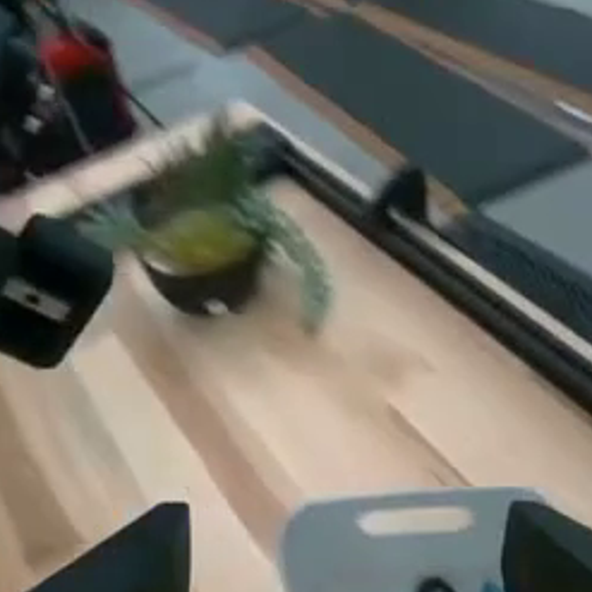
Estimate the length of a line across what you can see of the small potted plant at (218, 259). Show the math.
Real size ≈ 11.6 cm
Edge pixels: (168, 299), (282, 211)
Apparent size = √((282 − 168)² + (299 − 211)²) = 144 px
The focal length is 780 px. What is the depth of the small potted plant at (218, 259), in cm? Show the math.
Distance = focal length × real size ÷ apparent size = 780 × 11.6 ÷ 144 = 62.8 cm
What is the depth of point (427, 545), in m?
0.409
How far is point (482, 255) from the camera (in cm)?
62.0
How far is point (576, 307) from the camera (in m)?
0.886
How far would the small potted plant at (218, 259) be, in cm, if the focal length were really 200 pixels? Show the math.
Distance = focal length × real size ÷ apparent size = 200 × 11.6 ÷ 144 = 16.1 cm
